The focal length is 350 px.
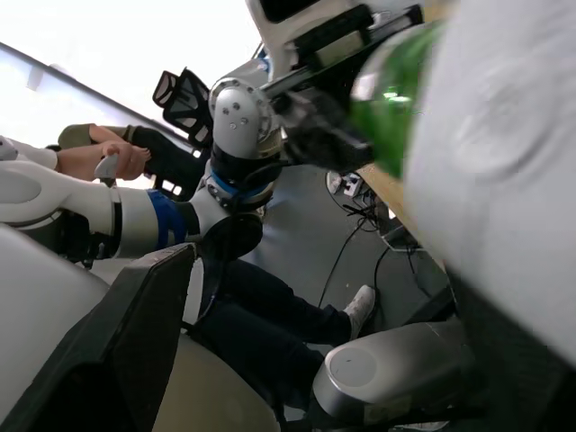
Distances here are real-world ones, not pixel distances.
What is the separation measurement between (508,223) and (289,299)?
3.248 ft

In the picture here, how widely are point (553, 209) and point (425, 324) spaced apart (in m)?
0.449

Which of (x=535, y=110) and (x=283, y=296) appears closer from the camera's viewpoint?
(x=535, y=110)

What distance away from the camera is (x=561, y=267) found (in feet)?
0.227

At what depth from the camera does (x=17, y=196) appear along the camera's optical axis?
24.2cm

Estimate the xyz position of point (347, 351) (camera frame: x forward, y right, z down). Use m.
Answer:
(0.430, 0.072, 0.167)

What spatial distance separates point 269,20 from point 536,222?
0.494 ft

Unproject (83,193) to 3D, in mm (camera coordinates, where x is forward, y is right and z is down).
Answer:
(275, -161, -16)

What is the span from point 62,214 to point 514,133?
28.5 centimetres

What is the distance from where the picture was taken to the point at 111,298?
0.071 meters

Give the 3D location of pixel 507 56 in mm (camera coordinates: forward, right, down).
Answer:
(86, 53, -39)

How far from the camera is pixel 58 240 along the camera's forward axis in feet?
0.849

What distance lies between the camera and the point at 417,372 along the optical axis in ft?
1.348

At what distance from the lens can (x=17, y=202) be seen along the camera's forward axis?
0.241 meters

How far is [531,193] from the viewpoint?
0.250ft

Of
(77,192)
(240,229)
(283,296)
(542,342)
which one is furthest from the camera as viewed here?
(283,296)

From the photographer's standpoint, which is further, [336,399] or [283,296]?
[283,296]

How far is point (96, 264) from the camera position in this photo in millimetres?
275

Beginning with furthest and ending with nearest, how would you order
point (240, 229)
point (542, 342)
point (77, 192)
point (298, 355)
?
point (298, 355)
point (240, 229)
point (77, 192)
point (542, 342)

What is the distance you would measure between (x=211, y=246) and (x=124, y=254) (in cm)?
8.7

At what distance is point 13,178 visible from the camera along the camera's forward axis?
24.5 centimetres

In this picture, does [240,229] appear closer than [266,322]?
Yes

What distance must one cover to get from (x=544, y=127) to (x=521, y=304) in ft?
0.127
